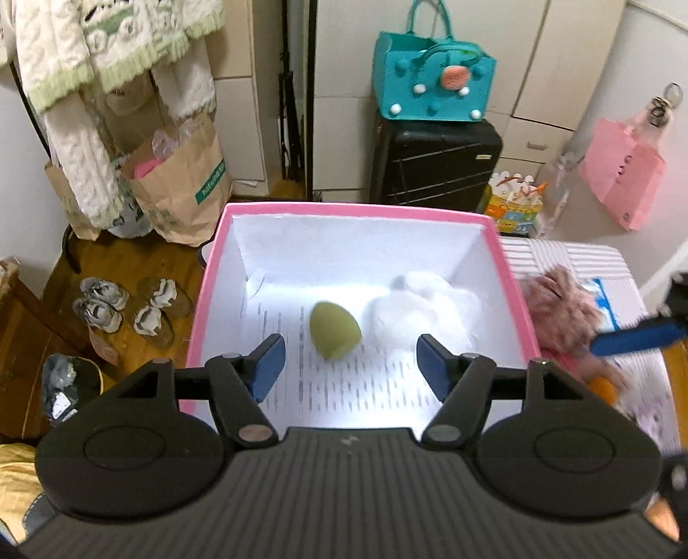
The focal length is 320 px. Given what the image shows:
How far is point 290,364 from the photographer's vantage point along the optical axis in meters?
0.262

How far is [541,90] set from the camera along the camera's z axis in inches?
32.82

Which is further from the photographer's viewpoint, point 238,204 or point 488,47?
point 488,47

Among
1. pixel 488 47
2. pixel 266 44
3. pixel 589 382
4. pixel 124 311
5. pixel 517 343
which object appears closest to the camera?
pixel 517 343

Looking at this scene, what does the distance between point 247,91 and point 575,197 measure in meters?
1.258

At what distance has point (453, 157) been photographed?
2.628 ft

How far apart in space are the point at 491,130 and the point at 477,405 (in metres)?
0.921

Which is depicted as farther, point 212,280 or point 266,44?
point 266,44

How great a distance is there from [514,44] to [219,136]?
1053 mm

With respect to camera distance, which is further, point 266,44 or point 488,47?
point 266,44

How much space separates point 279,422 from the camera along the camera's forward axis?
231mm

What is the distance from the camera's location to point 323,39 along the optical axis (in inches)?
27.54

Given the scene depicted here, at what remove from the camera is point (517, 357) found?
18.7cm

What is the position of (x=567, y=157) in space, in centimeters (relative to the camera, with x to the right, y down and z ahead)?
(87.4, -42.7, 100.0)

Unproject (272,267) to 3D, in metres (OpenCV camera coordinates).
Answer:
(-0.066, 0.002, 0.280)

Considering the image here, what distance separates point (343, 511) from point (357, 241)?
0.222 metres

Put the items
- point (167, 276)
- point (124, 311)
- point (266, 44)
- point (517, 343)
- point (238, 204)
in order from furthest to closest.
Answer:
point (167, 276)
point (124, 311)
point (266, 44)
point (238, 204)
point (517, 343)

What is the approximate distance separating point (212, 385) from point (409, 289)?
0.210 m

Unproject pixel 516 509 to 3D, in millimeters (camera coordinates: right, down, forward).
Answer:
(27, 39, 35)

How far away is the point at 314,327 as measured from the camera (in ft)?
0.864

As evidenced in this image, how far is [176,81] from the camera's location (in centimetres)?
73.3

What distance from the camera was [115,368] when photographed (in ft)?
2.688

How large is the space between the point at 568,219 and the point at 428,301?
118.2cm
